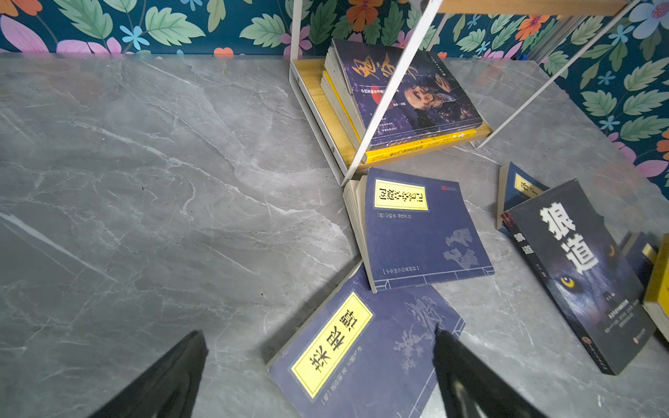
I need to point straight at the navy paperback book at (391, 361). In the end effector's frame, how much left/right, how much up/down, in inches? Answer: Go 2.8 inches to the right and 5.5 inches down.
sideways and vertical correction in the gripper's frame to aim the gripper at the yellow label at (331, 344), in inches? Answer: The alignment correction needed for the yellow label at (331, 344) in the gripper frame is 0.5 inches to the right and 4.6 inches down.
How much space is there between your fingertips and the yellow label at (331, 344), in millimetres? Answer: 144 millimetres away.
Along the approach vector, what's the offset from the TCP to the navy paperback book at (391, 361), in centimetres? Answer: 8.2 centimetres along the approach axis.
